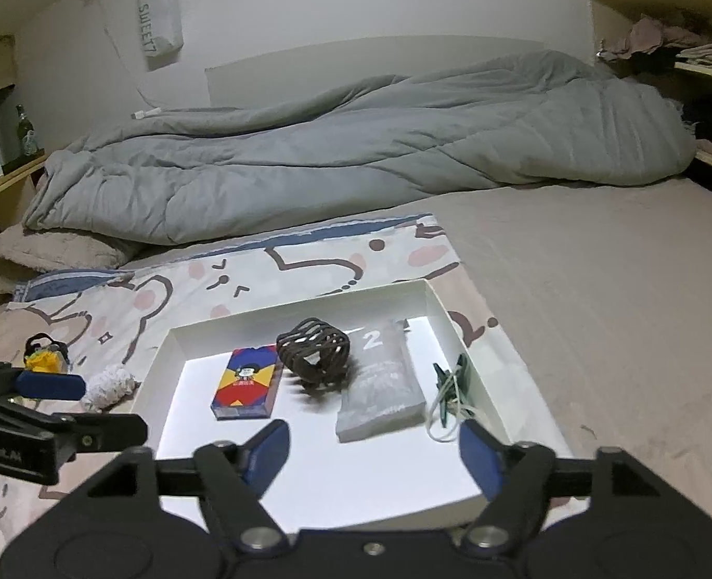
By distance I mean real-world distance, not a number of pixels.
straight-line distance the point at <542, 478> to the point at <117, 304>: 698 mm
straight-line distance the point at <83, 123> to the point at <490, 18>: 1508 mm
straight-line distance the point at <350, 259> to the point at <281, 290>: 117 mm
proximity winner the point at <542, 478> vs the point at <117, 304>: The point at <542, 478>
viewer distance to the point at <350, 259>: 595 mm
front-most of the point at <490, 18>, the point at <281, 290>: The point at <281, 290>
